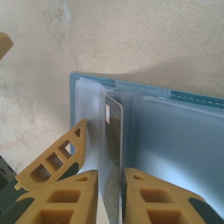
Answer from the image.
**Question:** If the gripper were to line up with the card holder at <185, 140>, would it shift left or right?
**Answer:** right

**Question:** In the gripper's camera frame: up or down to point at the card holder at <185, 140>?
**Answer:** up

